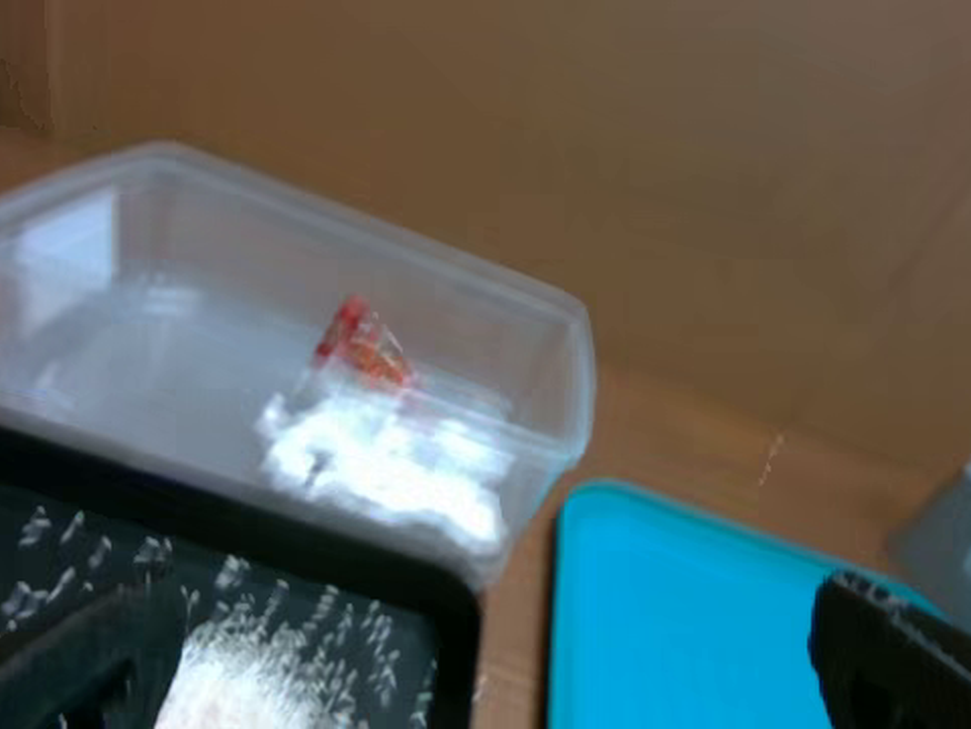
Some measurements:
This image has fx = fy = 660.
(1) how much to nudge the hand left or right for the black tray @ (17, 484)
I need it in centimetres.
Solution: left by 22.8 cm
(2) Along the gripper's forward direction, how far do the fingertips have left to the black tray @ (17, 484) in centimetres?
Solution: 17.9 cm
